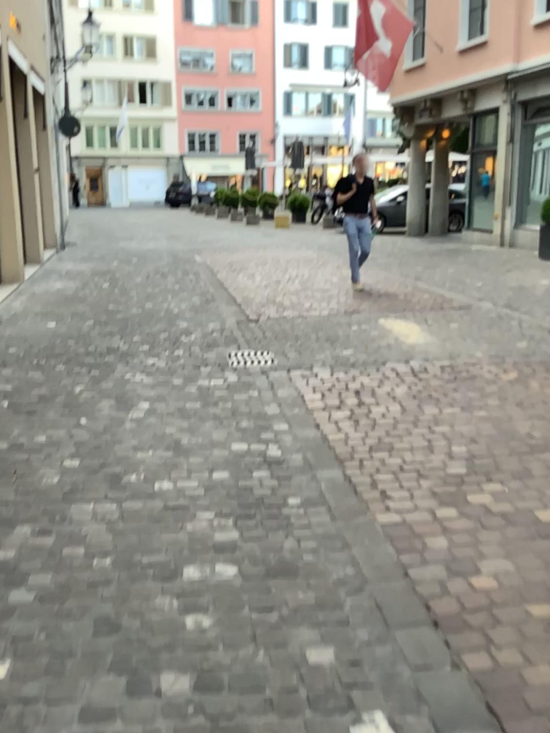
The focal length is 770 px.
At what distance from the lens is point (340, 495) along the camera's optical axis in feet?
11.2

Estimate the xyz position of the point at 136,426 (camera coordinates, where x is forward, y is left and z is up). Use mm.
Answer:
(4152, 747, -323)

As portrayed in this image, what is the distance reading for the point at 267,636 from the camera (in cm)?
235

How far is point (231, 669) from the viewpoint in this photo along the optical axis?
2.17 metres

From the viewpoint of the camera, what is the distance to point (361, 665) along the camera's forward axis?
7.29 feet

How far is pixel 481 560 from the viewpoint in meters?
2.80

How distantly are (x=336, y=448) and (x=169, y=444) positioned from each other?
0.86m

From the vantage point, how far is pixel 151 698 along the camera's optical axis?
2.04 metres

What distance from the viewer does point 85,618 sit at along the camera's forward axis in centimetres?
239

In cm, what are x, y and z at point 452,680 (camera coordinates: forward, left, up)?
(217, -49, -86)

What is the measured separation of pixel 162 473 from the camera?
11.9 feet

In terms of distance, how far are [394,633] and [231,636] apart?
1.62ft

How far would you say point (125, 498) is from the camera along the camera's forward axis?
132 inches

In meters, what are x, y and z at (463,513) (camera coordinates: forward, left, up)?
(3.18, -0.77, -0.60)

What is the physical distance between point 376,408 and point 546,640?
7.28 feet
